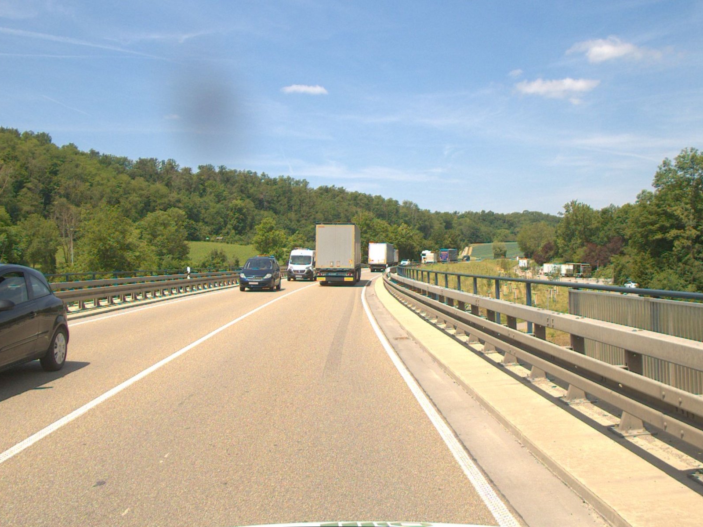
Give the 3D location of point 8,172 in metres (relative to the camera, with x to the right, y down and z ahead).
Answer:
(-36.14, -9.16, 74.02)

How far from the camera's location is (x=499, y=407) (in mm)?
7225

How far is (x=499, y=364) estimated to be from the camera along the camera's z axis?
31.7 ft

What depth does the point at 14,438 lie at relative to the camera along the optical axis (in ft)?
19.6

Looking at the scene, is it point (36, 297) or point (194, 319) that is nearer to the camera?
point (36, 297)

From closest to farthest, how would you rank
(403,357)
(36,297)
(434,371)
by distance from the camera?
(36,297), (434,371), (403,357)

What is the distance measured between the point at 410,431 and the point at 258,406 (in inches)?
71.6

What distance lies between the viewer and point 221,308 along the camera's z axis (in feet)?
73.4

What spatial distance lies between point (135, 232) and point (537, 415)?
7292 cm

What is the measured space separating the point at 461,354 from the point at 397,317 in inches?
314

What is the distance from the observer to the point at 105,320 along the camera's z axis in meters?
17.6

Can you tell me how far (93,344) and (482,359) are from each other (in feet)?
23.0

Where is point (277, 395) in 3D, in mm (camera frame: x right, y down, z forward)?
(-835, 1430, 8027)

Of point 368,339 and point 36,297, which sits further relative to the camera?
point 368,339

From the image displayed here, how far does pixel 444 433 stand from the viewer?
6307 mm

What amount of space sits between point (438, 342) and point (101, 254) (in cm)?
6646

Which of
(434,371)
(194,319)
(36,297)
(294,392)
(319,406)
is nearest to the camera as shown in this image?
(319,406)

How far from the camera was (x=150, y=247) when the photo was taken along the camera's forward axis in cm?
7718

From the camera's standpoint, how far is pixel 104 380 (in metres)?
8.98

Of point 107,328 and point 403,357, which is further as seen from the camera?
point 107,328

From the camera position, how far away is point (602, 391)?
5.94 meters

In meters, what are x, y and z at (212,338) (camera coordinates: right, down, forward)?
(-2.74, 1.41, 13.98)

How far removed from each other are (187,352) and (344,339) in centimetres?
339
